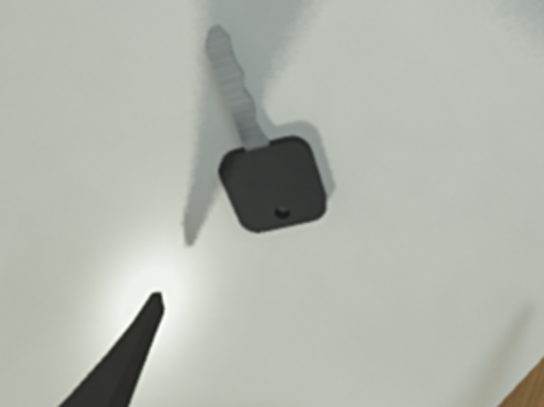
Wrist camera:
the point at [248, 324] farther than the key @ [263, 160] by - 3.7 centimeters.
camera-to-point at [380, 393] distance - 17.3 centimeters.
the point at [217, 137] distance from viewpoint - 12.5 centimeters.
